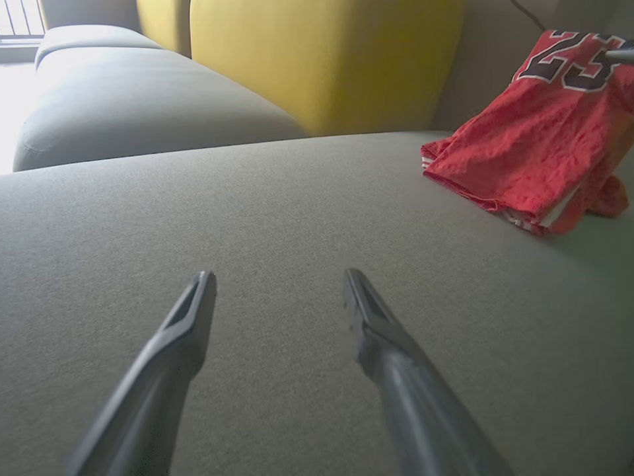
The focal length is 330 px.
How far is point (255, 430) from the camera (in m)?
0.162
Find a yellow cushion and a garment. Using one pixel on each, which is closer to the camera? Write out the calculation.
Yellow cushion: at (316, 59), depth ~ 72.1 cm
Garment: at (542, 145), depth ~ 34.6 cm
Comparison: 34.6 < 72.1
Closer: garment
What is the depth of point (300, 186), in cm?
35.2
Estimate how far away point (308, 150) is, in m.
0.458
